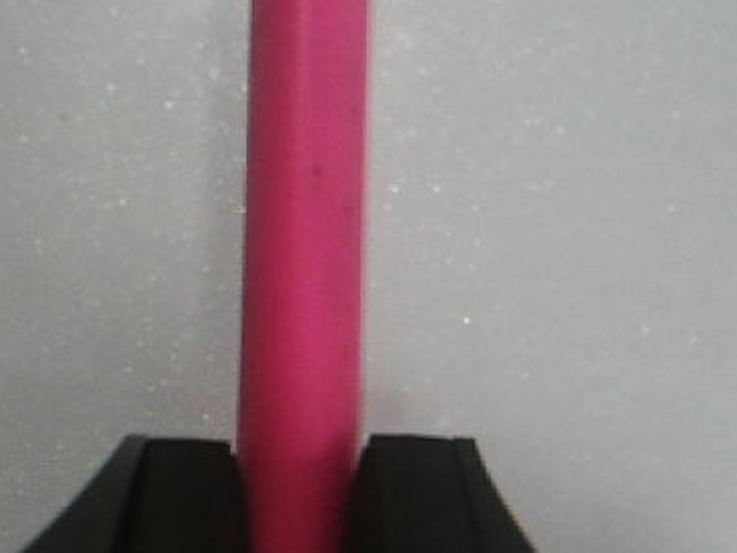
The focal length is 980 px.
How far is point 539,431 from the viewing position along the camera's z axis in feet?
0.413

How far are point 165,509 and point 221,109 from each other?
5.5 cm

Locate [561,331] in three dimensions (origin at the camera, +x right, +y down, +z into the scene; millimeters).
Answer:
(24, 7, 127)

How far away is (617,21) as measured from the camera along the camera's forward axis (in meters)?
0.130

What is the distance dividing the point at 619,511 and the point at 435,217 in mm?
44

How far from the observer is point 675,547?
0.127m

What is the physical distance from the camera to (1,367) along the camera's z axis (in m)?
0.126

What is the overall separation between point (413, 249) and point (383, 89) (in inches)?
0.84

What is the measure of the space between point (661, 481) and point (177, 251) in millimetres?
68

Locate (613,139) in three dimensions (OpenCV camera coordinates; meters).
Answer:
(0.031, -0.017, 0.129)

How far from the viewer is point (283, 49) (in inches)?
4.51

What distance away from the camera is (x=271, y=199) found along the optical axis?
0.114 meters

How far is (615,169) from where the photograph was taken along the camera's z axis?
0.423 ft

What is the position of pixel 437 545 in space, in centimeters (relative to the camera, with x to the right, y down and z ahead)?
(0.7, 2.6, 9.4)

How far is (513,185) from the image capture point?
0.129 m

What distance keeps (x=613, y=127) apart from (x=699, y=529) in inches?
2.05

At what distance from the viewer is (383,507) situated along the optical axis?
3.93 inches

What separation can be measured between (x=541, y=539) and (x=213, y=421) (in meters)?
0.044
